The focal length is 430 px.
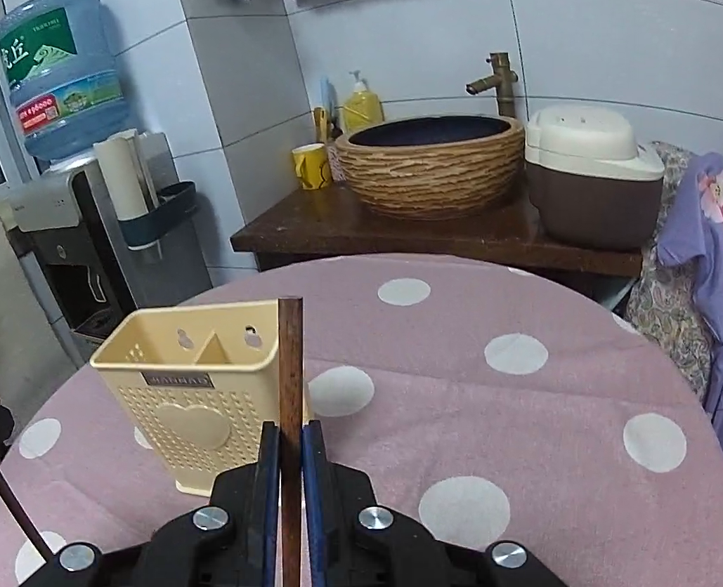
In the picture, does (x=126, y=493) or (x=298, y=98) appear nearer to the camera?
(x=126, y=493)

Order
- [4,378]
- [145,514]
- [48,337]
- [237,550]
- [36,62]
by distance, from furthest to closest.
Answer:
[48,337] > [4,378] > [36,62] > [145,514] > [237,550]

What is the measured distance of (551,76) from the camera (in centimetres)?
86.5

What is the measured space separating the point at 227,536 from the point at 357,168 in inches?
29.15

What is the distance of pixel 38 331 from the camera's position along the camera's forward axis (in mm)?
888

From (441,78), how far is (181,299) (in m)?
0.841

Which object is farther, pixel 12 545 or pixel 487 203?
pixel 487 203

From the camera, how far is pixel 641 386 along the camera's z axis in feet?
1.182

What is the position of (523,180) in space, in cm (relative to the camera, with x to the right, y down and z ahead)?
(36.0, -24.9, 88.5)

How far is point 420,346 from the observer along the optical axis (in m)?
0.471

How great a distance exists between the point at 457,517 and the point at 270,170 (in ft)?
2.940

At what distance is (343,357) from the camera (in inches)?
18.61

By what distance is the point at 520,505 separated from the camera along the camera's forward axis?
286 mm

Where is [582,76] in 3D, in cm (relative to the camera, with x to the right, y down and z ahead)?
(53.9, -51.0, 83.4)

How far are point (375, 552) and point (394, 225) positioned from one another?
2.396 ft

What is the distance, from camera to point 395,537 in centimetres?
7.1

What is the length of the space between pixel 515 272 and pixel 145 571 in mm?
585

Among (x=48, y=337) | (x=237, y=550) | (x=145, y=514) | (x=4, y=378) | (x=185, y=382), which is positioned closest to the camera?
(x=237, y=550)

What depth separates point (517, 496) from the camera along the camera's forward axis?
0.959 ft

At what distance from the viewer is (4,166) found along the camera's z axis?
782 millimetres

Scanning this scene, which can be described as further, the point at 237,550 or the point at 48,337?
the point at 48,337

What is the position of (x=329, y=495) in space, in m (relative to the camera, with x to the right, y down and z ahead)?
(-0.006, 0.042, 0.083)

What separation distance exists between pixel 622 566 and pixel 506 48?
101.6 cm
